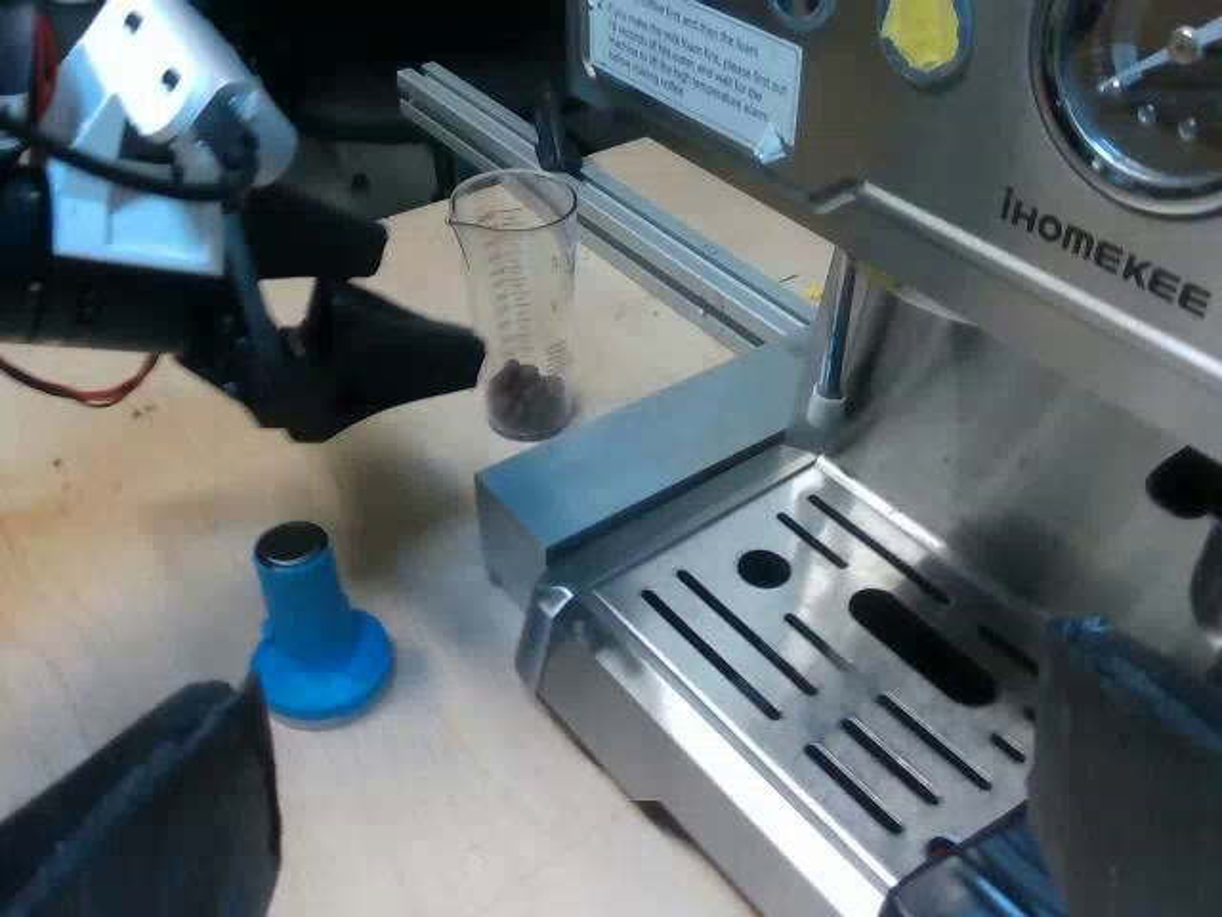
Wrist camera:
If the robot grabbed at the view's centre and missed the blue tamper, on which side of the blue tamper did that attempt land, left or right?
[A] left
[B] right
B
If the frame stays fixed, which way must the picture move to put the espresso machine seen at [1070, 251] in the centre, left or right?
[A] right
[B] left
B
